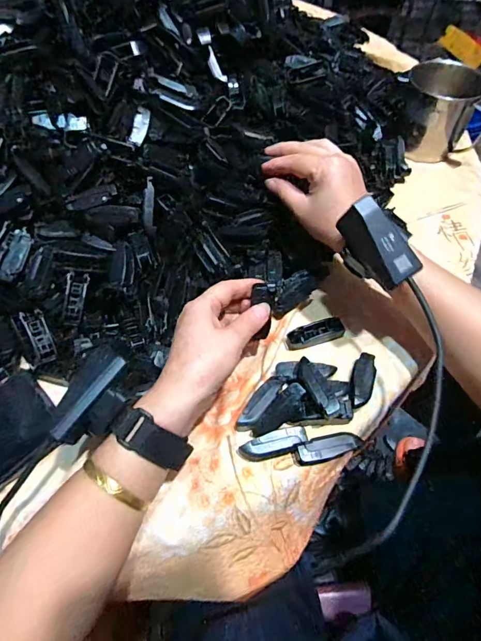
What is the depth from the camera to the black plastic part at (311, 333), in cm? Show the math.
Edges: (285, 342), (343, 325)
Actual span across the view ≈ 5.9 cm
Span in the image = √((343 - 285)² + (342 - 325)²) = 60 px
Focal length ≈ 400 px
Distance = focal length · actual span / span in the image = 400 · 5.9 / 60 = 39.3 cm
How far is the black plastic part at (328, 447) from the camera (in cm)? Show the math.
Edges: (294, 457), (362, 441)
Actual span across the view ≈ 5.7 cm
Span in the image = √((362 - 294)² + (457 - 441)²) = 70 px
Distance = focal length · actual span / span in the image = 400 · 5.7 / 70 = 32.6 cm
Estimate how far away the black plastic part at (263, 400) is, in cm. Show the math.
Edges: (278, 377), (237, 431)
Actual span across the view ≈ 5.9 cm
Span in the image = √((278 - 237)² + (431 - 377)²) = 68 px
Distance = focal length · actual span / span in the image = 400 · 5.9 / 68 = 34.7 cm
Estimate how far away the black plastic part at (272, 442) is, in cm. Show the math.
Edges: (240, 456), (306, 434)
Actual span across the view ≈ 5.7 cm
Span in the image = √((306 - 240)² + (456 - 434)²) = 70 px
Distance = focal length · actual span / span in the image = 400 · 5.7 / 70 = 32.6 cm
